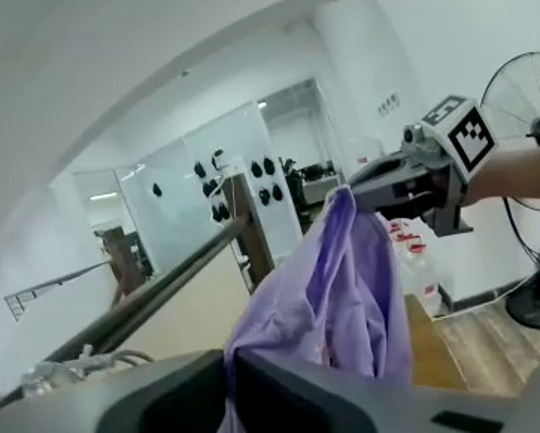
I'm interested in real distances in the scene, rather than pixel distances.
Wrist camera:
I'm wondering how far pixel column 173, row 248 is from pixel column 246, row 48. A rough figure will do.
About 138 inches.
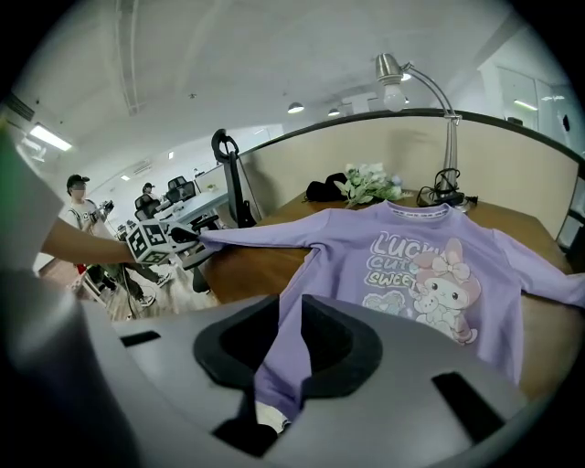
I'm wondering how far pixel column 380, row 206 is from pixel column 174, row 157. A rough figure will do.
About 203 inches.
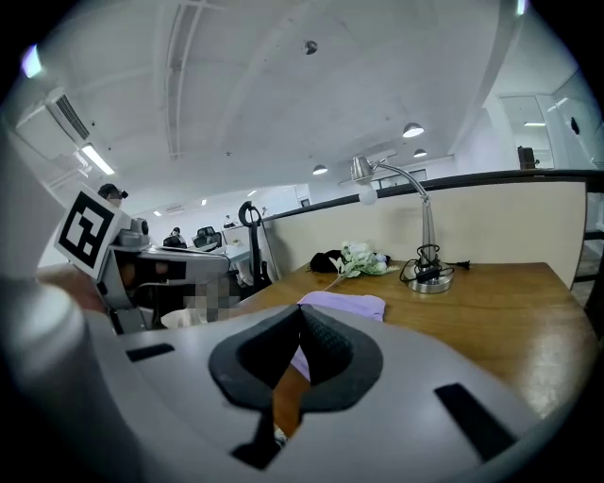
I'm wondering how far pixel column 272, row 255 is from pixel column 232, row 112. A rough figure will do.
About 133 inches.
